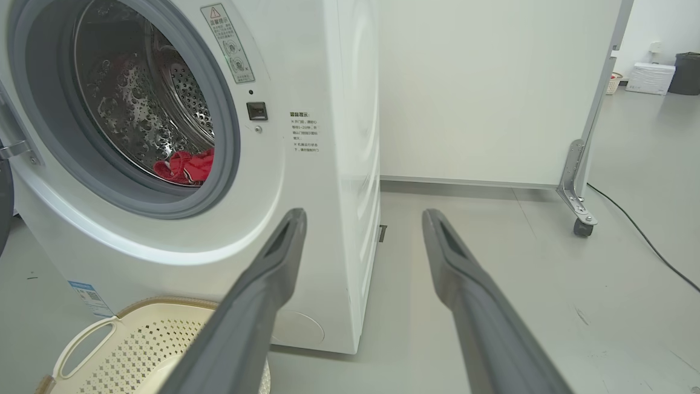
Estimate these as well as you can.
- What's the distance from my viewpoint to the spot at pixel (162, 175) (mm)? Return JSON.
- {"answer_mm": 525}
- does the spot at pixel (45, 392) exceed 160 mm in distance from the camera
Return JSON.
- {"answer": true}
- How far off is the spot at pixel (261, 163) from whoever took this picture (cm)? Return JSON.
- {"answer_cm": 39.0}
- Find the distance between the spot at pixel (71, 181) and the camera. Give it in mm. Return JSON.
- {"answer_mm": 468}
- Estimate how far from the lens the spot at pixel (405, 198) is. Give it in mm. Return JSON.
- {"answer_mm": 1115}
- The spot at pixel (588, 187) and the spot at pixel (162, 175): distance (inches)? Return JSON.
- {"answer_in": 54.2}
